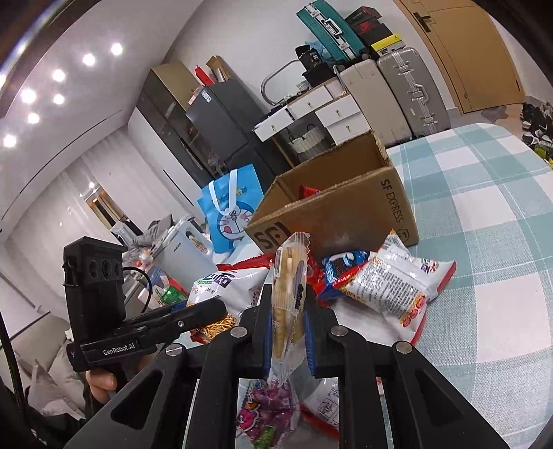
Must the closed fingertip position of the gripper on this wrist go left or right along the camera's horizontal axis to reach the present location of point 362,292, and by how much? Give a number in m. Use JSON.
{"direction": "right", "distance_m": 0.065}

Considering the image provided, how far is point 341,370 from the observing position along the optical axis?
0.202 ft

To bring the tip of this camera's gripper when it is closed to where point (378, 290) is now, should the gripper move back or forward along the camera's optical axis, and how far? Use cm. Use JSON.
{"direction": "forward", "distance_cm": 3.1}

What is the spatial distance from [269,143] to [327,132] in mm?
626

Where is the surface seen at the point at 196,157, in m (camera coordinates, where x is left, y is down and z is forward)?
(1.259, -1.138, 2.609)

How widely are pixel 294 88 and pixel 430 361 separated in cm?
236.7

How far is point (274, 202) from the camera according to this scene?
363 mm

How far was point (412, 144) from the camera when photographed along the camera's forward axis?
1.327 feet

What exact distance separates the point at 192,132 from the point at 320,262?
2.801 meters

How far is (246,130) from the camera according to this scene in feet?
6.522

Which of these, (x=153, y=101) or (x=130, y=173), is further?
(x=130, y=173)

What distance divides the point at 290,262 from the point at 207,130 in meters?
2.530

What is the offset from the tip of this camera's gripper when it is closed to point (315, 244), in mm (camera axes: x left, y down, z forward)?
(-34, -30, 135)

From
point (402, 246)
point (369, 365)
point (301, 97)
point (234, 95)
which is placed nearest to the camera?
point (369, 365)

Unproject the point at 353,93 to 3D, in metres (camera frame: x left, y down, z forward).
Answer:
(-0.524, -1.155, 1.329)

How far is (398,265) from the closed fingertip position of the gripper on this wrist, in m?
0.095

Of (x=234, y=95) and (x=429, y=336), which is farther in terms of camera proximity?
(x=234, y=95)

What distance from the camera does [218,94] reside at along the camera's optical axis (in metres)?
1.777

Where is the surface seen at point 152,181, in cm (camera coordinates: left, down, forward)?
(235.0, -101.3, 309.9)

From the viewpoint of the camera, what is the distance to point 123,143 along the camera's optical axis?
2645 mm

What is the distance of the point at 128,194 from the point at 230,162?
6.979 feet

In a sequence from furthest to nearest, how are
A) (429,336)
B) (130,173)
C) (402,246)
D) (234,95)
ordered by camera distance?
1. (130,173)
2. (234,95)
3. (402,246)
4. (429,336)

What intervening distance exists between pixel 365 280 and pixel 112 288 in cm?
24.4

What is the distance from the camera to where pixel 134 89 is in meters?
1.853

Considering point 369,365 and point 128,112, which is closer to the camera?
point 369,365

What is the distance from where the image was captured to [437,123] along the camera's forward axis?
1.136 metres

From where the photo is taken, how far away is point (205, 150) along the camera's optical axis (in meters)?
2.471
